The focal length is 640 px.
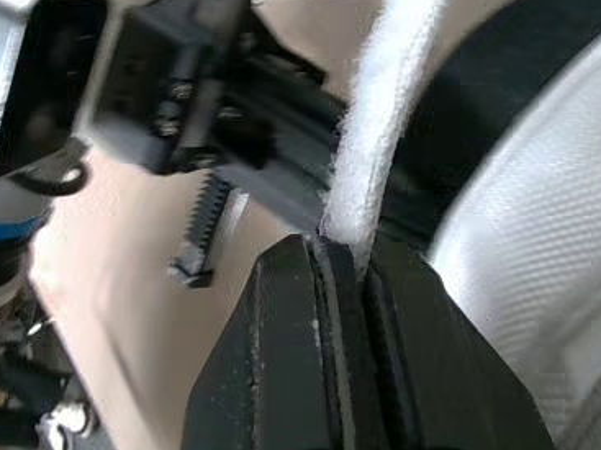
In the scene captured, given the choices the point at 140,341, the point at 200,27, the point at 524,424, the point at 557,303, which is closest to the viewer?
the point at 524,424

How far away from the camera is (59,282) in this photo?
433 mm

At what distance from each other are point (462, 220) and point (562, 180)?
0.020 meters

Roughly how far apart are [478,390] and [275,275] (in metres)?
0.025

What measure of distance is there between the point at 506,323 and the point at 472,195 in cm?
2.9

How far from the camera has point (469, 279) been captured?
11.1 centimetres

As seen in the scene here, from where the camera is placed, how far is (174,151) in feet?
0.553

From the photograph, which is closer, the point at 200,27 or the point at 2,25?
the point at 2,25

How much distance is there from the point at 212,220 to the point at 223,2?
7.1 cm

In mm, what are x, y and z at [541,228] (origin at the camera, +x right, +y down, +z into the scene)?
(39, 0, 105)

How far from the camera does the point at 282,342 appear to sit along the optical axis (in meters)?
0.065

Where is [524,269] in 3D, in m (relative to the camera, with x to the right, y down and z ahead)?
(0.035, 0.007, 0.103)

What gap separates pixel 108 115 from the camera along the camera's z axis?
17.1 cm

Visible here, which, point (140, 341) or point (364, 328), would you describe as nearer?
point (364, 328)

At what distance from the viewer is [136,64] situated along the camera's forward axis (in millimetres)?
165

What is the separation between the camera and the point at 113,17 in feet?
0.529

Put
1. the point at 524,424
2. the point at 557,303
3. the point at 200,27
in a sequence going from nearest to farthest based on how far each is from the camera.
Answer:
the point at 524,424 < the point at 557,303 < the point at 200,27

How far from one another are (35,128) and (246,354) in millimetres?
101

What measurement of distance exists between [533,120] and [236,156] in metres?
0.081

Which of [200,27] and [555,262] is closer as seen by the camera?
[555,262]

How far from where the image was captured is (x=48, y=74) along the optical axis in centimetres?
13.8

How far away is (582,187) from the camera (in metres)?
0.103

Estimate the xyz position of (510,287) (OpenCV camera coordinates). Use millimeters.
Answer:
(33, 10, 103)
